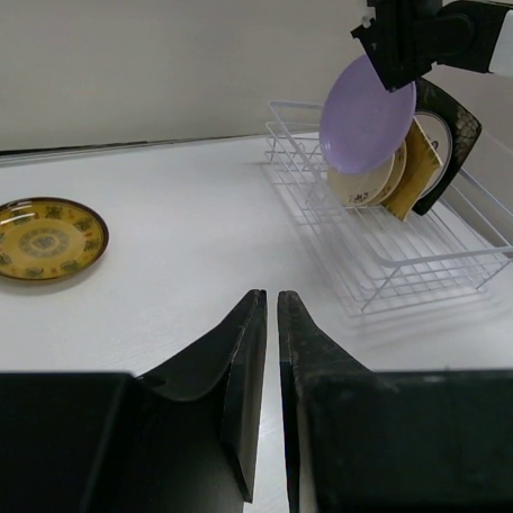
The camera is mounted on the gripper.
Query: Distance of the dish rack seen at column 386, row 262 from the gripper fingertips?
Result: About 41 centimetres straight-line.
